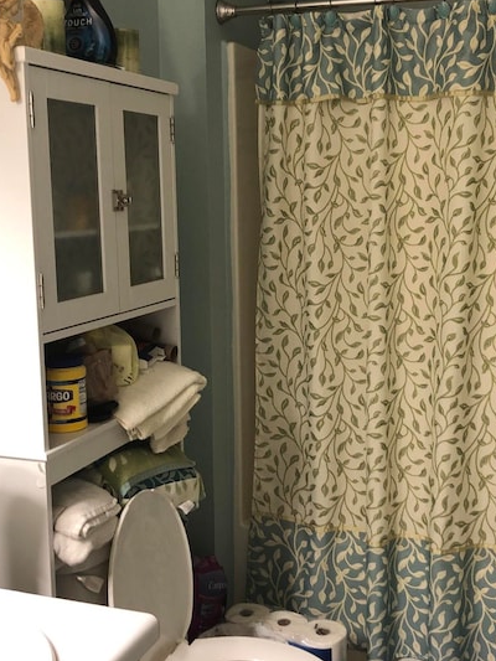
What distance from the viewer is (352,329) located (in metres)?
2.40

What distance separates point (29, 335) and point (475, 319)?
48.6 inches

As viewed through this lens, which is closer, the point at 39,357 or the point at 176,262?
the point at 39,357

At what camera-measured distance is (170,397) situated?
6.16 feet

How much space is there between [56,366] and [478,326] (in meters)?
1.16

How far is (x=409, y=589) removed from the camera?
8.06 feet

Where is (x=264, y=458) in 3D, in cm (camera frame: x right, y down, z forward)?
(5, 38, 258)

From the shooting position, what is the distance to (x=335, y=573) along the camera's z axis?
2.54 m

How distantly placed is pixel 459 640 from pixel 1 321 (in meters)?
1.60

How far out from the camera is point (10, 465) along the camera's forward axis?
5.24 feet

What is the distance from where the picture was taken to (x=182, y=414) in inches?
76.1

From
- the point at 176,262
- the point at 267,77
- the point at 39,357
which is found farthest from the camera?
the point at 267,77

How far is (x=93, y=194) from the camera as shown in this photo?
169cm

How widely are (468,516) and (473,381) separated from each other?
382mm

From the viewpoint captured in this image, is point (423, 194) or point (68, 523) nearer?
point (68, 523)

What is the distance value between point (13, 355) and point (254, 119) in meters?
1.29

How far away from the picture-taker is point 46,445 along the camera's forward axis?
5.16 ft

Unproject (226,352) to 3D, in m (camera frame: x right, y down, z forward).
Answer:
(-0.06, 0.06, 2.52)

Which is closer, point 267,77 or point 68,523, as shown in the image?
point 68,523

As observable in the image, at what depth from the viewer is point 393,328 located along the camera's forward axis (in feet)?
7.78

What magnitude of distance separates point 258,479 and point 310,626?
47 cm

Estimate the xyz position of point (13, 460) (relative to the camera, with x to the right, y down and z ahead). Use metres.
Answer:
(-0.42, 0.24, 1.59)

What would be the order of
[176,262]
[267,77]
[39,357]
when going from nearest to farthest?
[39,357] < [176,262] < [267,77]
